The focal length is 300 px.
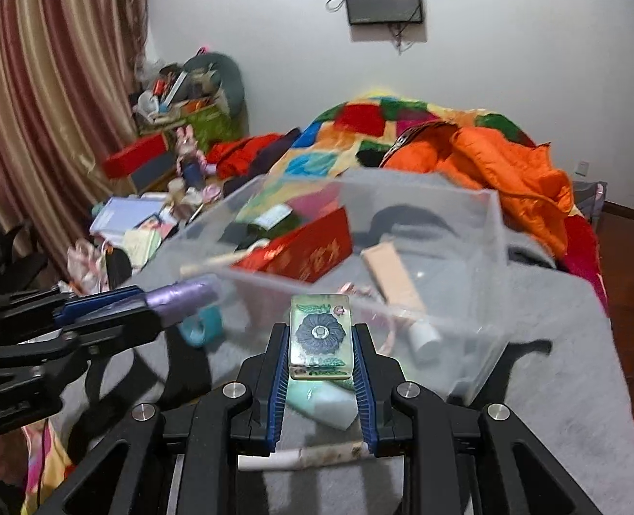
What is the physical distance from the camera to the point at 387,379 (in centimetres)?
8.3

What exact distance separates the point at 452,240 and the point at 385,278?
3.22 inches

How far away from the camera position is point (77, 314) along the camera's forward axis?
124 mm

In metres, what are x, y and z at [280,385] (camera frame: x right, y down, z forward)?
(-0.011, 0.038, 0.084)

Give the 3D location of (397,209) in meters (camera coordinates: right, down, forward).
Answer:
(0.077, -0.047, 0.280)

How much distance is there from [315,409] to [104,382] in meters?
0.19

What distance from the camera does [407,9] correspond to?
3.473 ft

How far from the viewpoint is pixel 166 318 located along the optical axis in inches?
5.42

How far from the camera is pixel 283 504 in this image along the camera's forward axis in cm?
12.3

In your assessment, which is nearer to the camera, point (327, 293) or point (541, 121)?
point (327, 293)

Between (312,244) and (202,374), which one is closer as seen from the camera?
(202,374)

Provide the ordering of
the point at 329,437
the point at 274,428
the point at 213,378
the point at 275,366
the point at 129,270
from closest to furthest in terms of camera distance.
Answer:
the point at 274,428
the point at 275,366
the point at 329,437
the point at 213,378
the point at 129,270

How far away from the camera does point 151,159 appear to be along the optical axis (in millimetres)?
1105

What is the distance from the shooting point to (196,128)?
59.38 inches

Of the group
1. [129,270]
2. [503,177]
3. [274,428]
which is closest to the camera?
[274,428]

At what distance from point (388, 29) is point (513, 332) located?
65.30 inches

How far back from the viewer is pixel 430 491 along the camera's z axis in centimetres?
4.2

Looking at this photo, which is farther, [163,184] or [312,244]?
[163,184]

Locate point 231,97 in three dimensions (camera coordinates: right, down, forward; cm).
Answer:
(-53.1, -100.0, 162.0)

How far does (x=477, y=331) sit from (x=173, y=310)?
0.15 meters

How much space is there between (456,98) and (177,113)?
1605mm

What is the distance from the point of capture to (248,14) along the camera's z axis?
1.35 m

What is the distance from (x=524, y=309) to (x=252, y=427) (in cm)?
23.6
